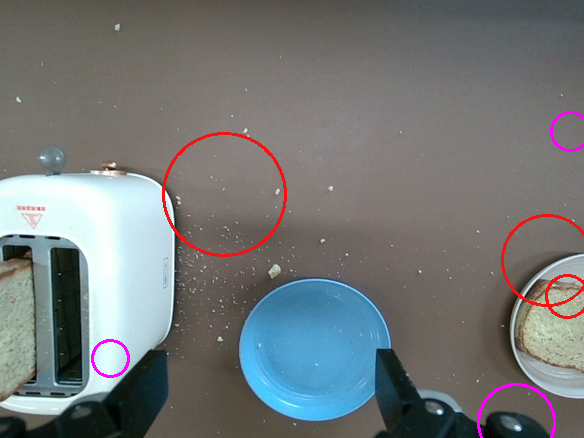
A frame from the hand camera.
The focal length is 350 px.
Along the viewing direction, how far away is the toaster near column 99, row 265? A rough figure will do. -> 304 mm.
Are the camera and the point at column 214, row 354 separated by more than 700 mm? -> No.
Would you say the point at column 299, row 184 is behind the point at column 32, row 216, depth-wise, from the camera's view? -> Yes.
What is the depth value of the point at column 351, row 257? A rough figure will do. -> 466 mm.
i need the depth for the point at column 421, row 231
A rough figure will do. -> 460 mm.
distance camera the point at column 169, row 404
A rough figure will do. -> 495 mm.
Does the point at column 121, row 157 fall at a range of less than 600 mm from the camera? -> Yes.
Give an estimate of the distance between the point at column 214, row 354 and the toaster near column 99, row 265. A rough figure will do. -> 238 mm.
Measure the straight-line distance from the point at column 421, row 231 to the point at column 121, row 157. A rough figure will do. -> 397 mm.
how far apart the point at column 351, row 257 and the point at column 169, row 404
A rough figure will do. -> 330 mm.
